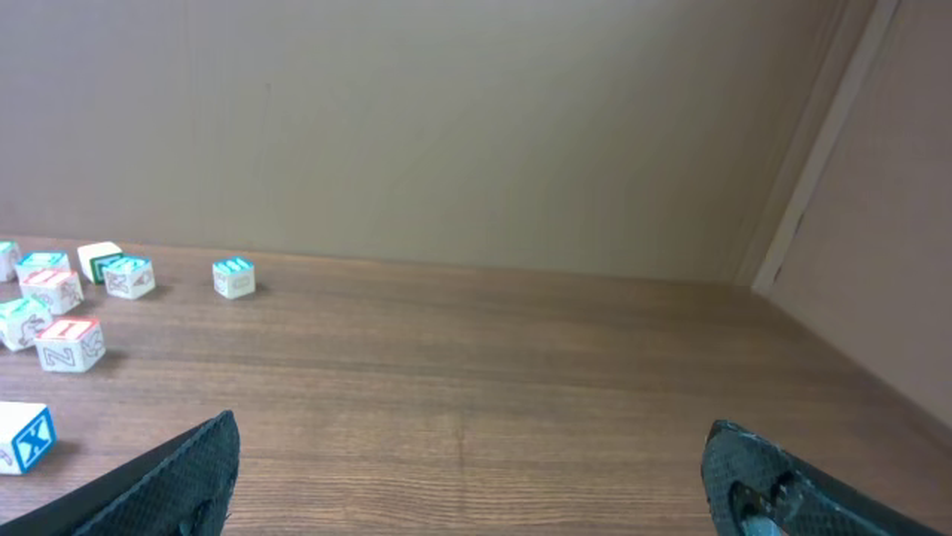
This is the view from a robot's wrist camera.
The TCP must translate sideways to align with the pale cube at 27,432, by 26.2 centimeters left.
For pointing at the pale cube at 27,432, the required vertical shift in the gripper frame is down.
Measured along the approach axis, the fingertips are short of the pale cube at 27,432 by 14.1 centimeters.
